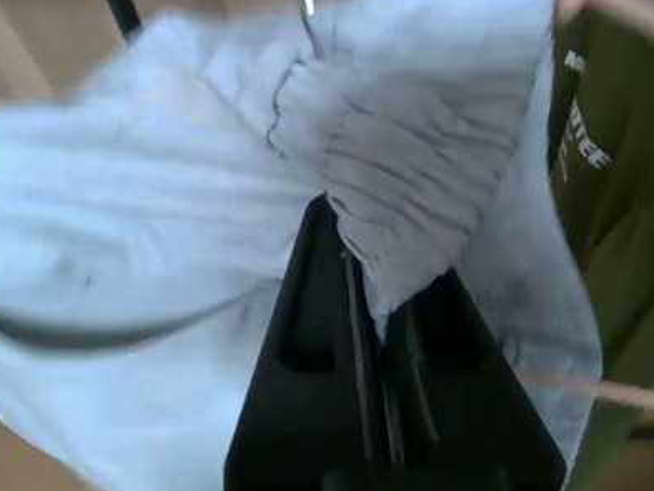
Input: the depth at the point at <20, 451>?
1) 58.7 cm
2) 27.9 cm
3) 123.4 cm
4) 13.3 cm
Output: 3
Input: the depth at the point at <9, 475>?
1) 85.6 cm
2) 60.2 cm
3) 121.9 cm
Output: 3
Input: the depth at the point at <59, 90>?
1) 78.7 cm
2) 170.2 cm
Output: 1
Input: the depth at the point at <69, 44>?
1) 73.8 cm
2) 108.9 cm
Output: 1
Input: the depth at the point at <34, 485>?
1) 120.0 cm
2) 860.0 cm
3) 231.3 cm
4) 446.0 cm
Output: 1
